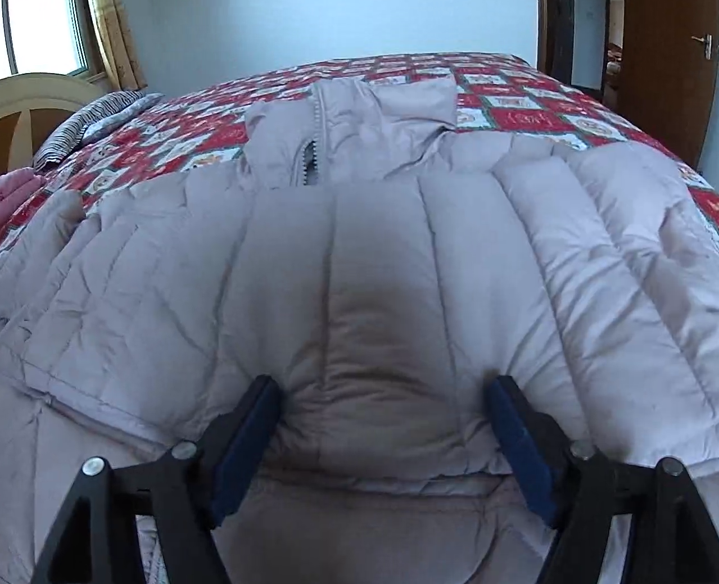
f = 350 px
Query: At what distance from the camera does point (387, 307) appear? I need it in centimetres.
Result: The camera sees point (387, 307) at a depth of 13.9 centimetres.
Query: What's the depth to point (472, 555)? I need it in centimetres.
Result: The distance from the camera to point (472, 555) is 7.7 centimetres.
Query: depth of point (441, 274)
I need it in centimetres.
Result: In camera coordinates, point (441, 274) has a depth of 15.0 centimetres.
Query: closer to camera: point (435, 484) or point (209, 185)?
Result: Out of point (435, 484) and point (209, 185), closest to the camera is point (435, 484).
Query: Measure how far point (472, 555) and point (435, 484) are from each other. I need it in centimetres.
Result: As the crow flies, point (472, 555) to point (435, 484) is 2.7 centimetres.
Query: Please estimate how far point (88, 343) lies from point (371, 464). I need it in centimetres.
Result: distance from point (88, 343) to point (371, 464) is roughly 15.0 centimetres
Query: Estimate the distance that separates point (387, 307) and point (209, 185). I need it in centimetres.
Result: From point (387, 307) to point (209, 185) it is 17.7 centimetres.
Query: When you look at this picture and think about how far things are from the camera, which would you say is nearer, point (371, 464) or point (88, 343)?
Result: In this photo, of point (371, 464) and point (88, 343), the one closer to the camera is point (371, 464).
